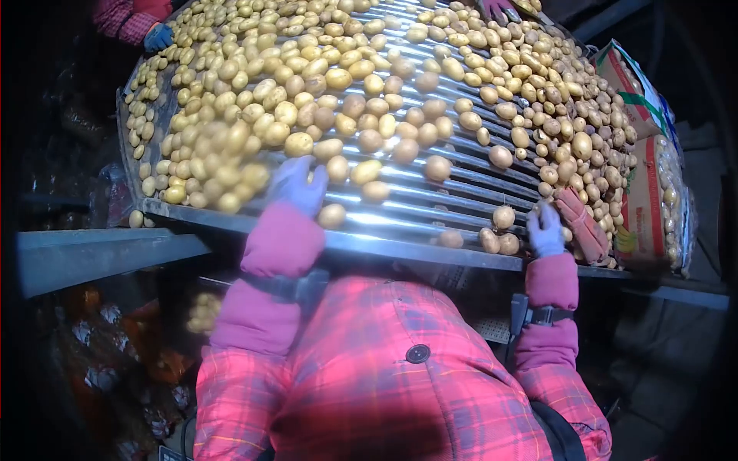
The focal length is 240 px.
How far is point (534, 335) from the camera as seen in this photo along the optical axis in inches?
11.10

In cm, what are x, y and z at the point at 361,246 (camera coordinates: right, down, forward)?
(-2.5, 2.6, 36.2)

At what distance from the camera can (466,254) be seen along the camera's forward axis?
0.375 meters

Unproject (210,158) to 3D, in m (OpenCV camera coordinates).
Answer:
(-0.300, -0.128, 0.334)

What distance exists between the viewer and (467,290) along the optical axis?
100.9 cm

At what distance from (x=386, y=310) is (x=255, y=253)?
16.4cm

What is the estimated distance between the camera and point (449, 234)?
0.394m

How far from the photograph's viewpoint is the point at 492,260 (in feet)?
1.237

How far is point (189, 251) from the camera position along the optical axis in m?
0.359

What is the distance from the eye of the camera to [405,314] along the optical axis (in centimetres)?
22.2

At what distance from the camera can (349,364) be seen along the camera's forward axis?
0.584 feet

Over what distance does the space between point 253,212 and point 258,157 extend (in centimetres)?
10.3

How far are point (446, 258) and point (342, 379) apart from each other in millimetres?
263

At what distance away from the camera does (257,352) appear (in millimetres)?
217

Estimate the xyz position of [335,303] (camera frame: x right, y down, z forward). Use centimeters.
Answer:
(-6.6, 11.6, 35.4)
